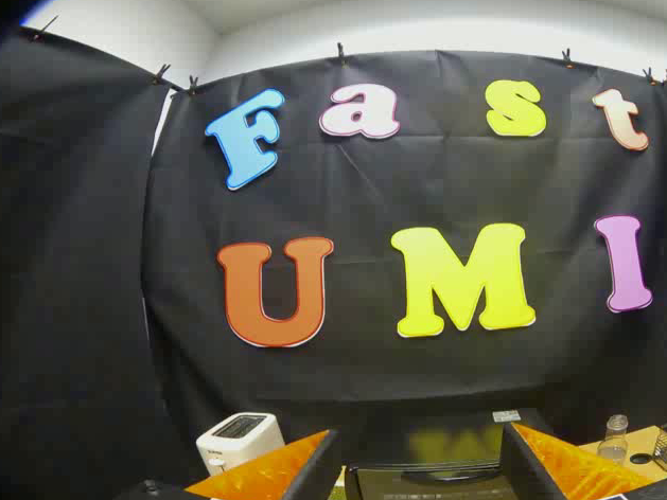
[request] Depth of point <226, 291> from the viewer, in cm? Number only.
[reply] 85.2
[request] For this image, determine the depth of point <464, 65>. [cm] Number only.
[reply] 86.2
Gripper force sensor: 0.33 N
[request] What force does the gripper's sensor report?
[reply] The gripper's force sensor reports 0.33 N.
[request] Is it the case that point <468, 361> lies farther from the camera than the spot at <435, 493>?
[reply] Yes.
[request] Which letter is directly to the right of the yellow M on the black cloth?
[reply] The purple I
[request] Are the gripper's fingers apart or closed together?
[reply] The gripper's fingers are apart.
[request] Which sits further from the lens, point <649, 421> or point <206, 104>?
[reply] point <206, 104>
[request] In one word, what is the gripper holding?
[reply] Nothing
